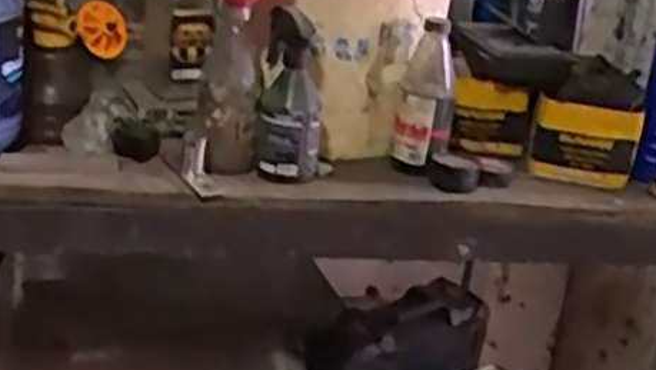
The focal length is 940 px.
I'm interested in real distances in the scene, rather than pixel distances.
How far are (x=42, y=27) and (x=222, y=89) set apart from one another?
8.01 inches

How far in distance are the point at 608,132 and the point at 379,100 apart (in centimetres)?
26.0

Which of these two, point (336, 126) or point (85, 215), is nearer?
point (85, 215)

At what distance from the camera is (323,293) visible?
4.645 ft

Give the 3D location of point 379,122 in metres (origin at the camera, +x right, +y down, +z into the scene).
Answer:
(0.055, -0.068, 1.014)

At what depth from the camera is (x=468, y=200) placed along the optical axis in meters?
1.01

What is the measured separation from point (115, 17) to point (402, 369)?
68.5 cm

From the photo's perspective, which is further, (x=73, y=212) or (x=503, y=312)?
(x=503, y=312)

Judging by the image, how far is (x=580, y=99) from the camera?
1.04 metres

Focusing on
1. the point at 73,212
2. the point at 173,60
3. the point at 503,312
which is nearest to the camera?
the point at 73,212

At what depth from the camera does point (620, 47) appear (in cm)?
187.9

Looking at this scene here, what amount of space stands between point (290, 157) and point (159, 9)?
0.703 ft

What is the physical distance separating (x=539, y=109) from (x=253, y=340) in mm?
500

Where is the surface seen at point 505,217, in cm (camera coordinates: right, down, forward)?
(18.6, 3.4, 98.6)

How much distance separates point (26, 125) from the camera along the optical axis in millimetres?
1008

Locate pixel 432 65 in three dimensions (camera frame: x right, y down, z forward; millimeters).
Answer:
(111, -127, 998)

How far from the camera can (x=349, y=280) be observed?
2094mm

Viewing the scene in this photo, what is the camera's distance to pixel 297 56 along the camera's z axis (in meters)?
0.93

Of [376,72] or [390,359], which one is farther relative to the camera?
[390,359]

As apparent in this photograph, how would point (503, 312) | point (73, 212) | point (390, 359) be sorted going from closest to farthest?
point (73, 212), point (390, 359), point (503, 312)

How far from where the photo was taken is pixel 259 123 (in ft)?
3.15

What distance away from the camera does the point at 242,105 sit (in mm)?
949

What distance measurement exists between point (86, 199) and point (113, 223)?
0.04 metres
